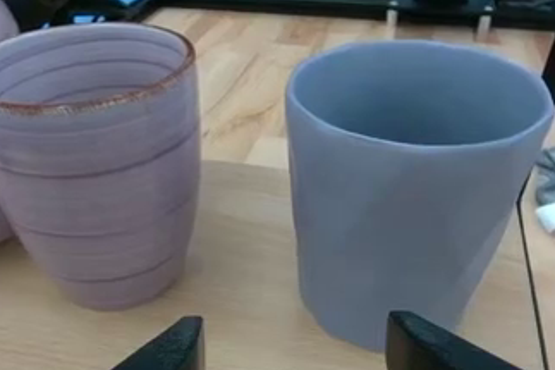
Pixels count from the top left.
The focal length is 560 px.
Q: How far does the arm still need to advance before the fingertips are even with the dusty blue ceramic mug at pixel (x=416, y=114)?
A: 13.9 centimetres
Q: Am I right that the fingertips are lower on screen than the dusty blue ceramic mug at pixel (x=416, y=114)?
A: yes
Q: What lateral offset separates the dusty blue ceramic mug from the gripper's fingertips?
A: right: 6.3 centimetres
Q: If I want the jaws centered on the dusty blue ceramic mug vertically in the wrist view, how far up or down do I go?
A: up: 2.6 centimetres
